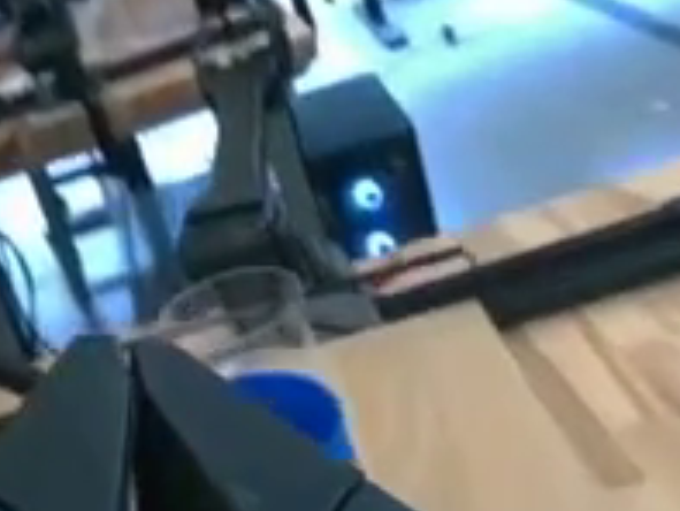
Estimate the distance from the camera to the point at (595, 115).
3.52m

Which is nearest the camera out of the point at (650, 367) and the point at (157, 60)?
The point at (650, 367)

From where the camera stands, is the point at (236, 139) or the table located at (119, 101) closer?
The point at (236, 139)

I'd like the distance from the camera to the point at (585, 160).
3.28m

